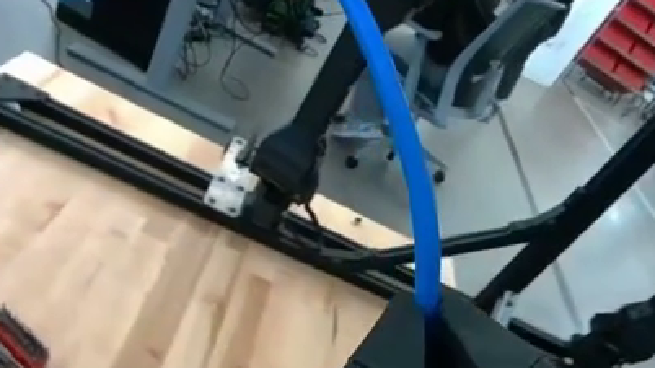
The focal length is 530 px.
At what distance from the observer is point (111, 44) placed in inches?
95.46

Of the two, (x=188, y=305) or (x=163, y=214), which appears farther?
(x=163, y=214)

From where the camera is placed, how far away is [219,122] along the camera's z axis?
2392 mm

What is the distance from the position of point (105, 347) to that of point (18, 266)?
126 mm

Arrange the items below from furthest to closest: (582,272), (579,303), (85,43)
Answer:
(582,272) → (579,303) → (85,43)

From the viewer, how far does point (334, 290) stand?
75.2 centimetres

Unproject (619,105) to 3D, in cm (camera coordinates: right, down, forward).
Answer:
(331.6, -90.0, 577.6)

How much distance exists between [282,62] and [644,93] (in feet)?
14.714

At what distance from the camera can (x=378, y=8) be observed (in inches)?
22.94

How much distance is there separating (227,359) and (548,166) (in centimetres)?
401.3

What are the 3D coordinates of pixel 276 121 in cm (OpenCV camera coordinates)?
(-24.5, -30.2, 265.1)

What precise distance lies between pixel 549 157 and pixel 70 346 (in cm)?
436.9

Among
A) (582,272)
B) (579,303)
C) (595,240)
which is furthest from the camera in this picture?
(595,240)

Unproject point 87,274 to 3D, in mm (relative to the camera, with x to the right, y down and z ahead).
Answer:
(-260, 99, 590)

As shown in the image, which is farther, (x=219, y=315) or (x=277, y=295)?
(x=277, y=295)

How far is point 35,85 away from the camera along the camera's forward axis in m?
0.758

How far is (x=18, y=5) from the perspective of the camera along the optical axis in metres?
2.360

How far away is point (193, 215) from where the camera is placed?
0.737 metres

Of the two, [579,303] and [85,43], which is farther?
[579,303]

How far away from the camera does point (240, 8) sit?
10.778 feet

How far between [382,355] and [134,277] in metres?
0.592

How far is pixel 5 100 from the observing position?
0.711 metres

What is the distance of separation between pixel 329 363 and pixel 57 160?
43.0cm
